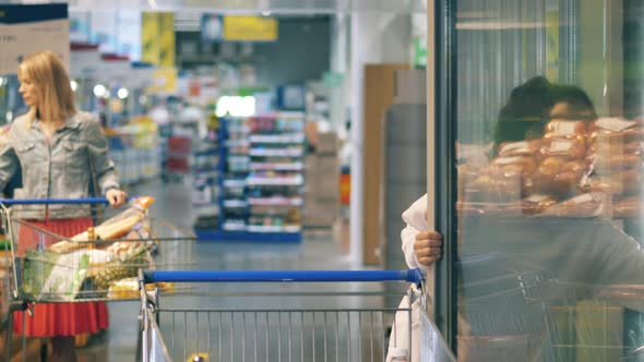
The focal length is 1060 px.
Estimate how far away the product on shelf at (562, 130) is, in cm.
258.8
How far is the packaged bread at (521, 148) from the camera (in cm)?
287.5
